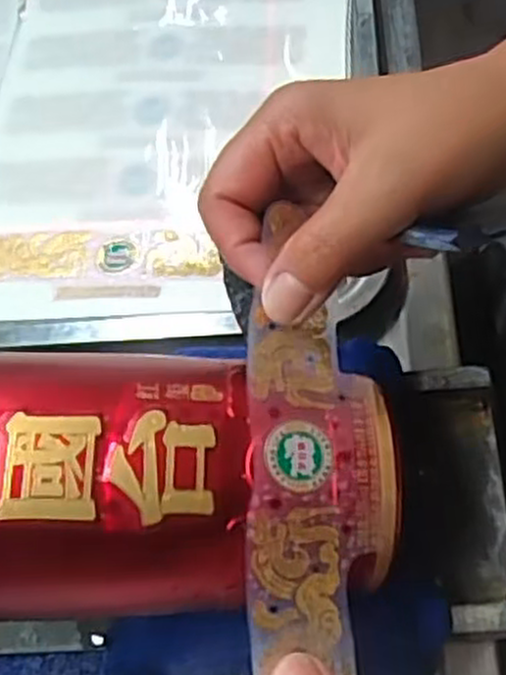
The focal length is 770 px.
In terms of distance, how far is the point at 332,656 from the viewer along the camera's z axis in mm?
233

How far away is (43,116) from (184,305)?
6.61 inches

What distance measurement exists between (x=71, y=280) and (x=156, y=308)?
0.177 ft

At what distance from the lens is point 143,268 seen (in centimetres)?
39.5

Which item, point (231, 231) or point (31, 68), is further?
point (31, 68)

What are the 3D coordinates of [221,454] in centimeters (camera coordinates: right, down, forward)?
(-1.0, 3.5, 24.1)

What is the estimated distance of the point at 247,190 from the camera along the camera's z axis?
261mm

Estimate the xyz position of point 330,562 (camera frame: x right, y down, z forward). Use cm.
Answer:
(2.4, 6.8, 24.0)

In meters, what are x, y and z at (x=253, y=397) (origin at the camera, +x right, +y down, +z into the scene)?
(0.000, 0.019, 0.248)

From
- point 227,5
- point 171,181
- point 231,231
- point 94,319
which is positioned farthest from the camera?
point 227,5

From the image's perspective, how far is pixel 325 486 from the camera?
9.55 inches

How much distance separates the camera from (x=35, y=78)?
46.6cm

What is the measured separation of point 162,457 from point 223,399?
0.092 feet

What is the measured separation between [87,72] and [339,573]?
34.5cm

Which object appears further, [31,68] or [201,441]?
[31,68]

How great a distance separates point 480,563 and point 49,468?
0.178 meters

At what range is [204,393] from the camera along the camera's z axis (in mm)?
251

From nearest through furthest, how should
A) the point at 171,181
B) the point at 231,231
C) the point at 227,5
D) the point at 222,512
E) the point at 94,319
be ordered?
1. the point at 222,512
2. the point at 231,231
3. the point at 94,319
4. the point at 171,181
5. the point at 227,5

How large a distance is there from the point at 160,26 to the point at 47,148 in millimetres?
105

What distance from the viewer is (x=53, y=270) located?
0.406 meters

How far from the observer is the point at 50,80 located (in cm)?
46.4

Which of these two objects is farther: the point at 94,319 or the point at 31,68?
the point at 31,68

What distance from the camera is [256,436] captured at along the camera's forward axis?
0.800 feet
